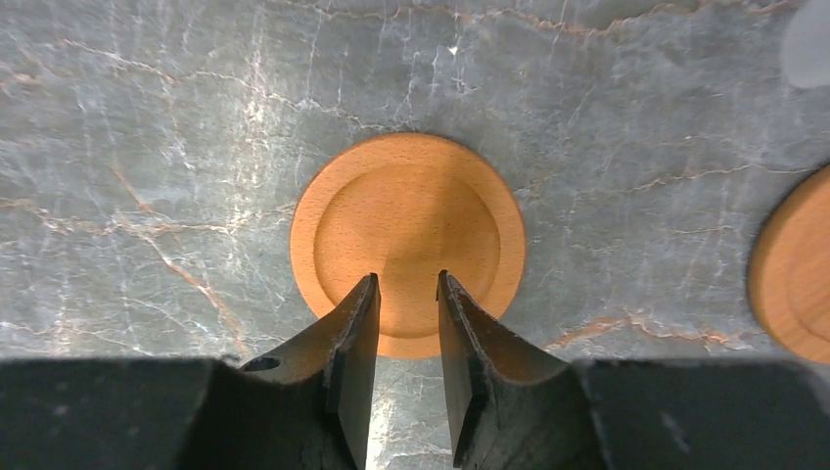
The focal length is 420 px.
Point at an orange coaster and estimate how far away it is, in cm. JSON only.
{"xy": [407, 212], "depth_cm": 16.0}
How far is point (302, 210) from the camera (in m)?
0.159
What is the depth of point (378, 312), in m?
0.137
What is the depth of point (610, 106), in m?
0.151
